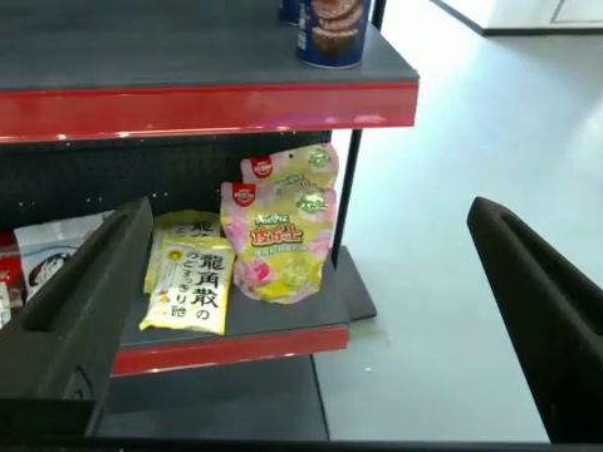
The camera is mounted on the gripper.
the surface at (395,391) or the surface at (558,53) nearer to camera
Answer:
surface at (395,391)
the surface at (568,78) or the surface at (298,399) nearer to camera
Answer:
surface at (298,399)
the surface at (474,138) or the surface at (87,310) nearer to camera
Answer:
surface at (87,310)
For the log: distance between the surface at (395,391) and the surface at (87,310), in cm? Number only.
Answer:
120.8
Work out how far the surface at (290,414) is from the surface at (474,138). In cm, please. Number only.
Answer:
168.5
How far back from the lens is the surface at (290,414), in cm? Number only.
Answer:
98.9
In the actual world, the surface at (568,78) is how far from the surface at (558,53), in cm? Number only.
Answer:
40.2
